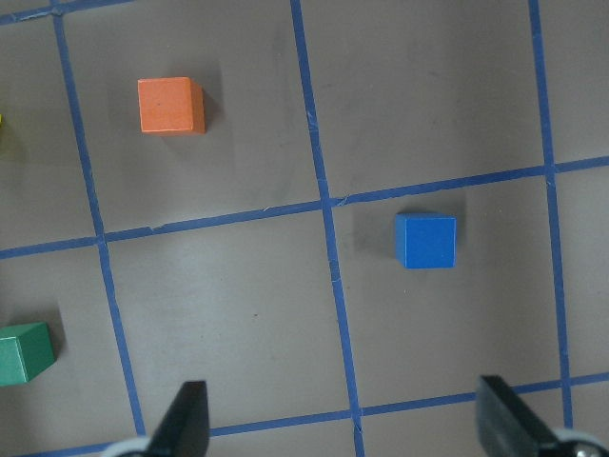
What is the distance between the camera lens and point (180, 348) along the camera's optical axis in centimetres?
48.9

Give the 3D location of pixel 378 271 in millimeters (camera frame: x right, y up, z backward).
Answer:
(77, -46, -475)

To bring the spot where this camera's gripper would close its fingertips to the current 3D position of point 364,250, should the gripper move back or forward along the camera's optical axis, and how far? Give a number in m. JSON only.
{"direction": "forward", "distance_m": 0.312}

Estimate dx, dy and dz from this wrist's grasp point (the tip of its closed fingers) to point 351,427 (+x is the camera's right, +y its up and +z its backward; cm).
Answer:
(3.9, -16.7, -33.9)

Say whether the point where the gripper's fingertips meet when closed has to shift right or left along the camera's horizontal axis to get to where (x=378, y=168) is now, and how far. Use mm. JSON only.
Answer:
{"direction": "right", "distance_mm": 63}

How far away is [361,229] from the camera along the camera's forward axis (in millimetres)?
470

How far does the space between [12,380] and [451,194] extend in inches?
19.12

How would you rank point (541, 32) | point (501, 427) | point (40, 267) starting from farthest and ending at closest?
point (40, 267), point (541, 32), point (501, 427)

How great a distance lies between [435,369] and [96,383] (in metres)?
0.378

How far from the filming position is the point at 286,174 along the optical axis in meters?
0.463

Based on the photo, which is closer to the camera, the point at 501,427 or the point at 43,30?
the point at 501,427

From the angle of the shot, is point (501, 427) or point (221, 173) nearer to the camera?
point (501, 427)

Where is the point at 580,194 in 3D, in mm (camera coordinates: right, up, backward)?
(287, 35, -462)

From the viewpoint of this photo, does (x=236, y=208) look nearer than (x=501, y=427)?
No

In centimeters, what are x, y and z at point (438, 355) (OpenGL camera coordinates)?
(14.5, -14.0, -48.7)

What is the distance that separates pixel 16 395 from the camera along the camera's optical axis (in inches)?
19.61

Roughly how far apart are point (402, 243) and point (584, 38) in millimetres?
276

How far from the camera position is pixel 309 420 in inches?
19.61

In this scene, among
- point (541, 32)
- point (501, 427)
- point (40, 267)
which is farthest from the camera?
point (40, 267)

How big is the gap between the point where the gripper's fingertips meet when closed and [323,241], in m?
0.315

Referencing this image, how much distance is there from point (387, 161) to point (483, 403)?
0.346 meters

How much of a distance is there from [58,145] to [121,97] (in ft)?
0.276

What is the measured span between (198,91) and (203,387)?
0.354m

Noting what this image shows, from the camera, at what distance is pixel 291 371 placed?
0.491 metres

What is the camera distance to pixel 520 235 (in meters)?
0.469

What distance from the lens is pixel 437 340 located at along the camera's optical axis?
0.484 meters

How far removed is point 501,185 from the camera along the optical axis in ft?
1.516
